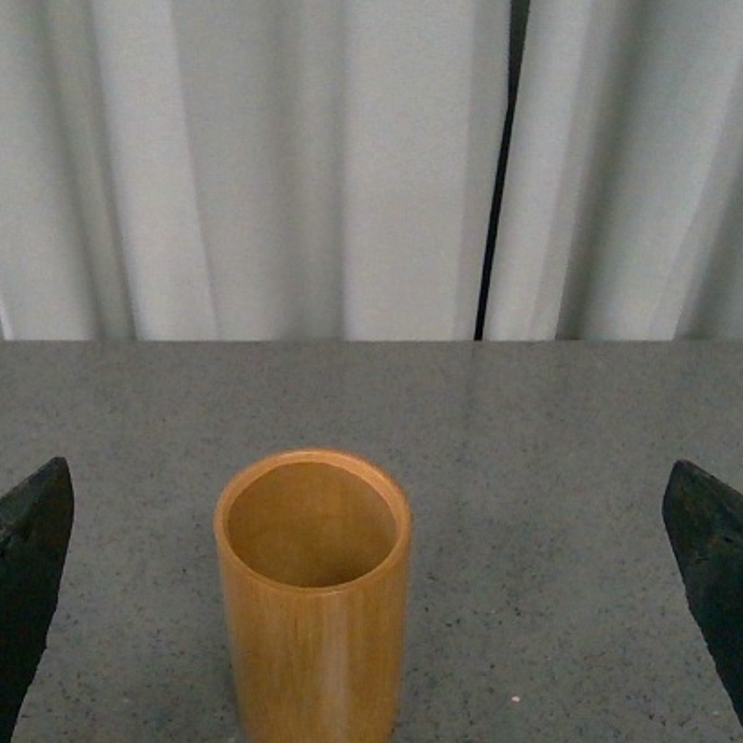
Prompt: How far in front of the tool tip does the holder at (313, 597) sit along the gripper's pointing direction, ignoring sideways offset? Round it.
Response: 0.11 meters or so.

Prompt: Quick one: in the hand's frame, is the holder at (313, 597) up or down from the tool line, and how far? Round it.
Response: Shift 0.17 meters down.

